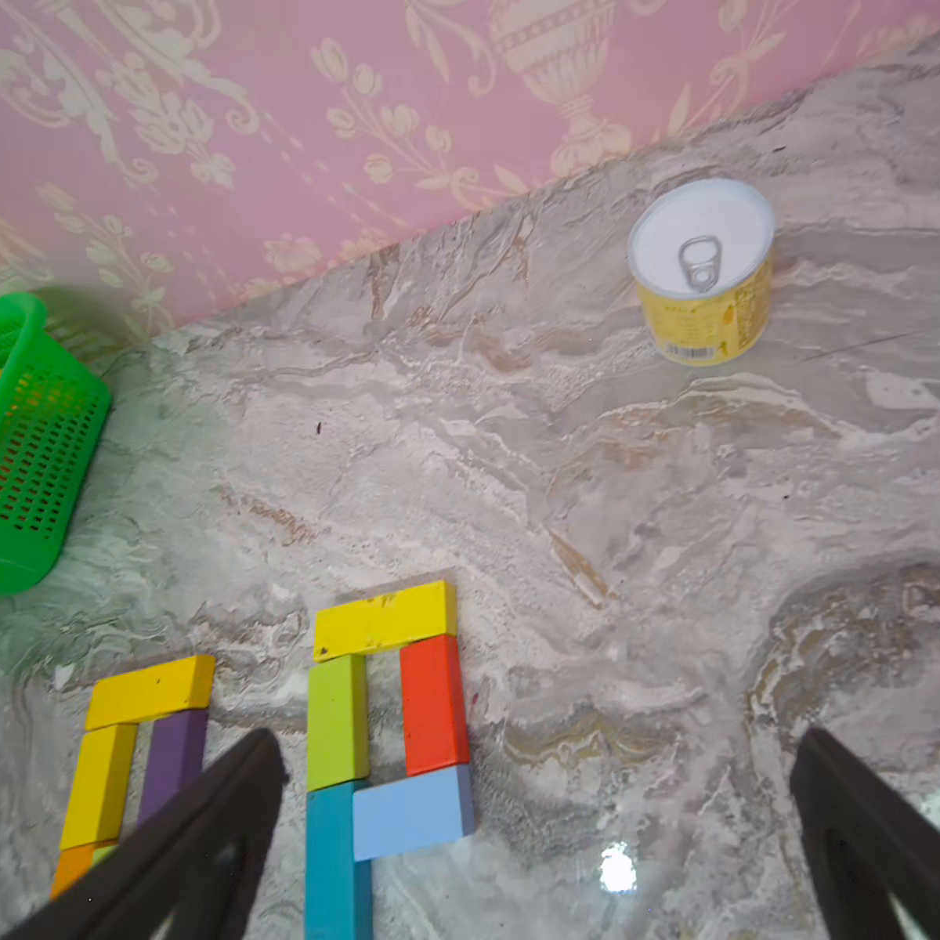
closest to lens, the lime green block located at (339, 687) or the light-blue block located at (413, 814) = light-blue block
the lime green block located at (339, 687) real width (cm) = 3.3
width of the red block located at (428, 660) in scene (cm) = 3.3
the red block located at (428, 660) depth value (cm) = 28.8
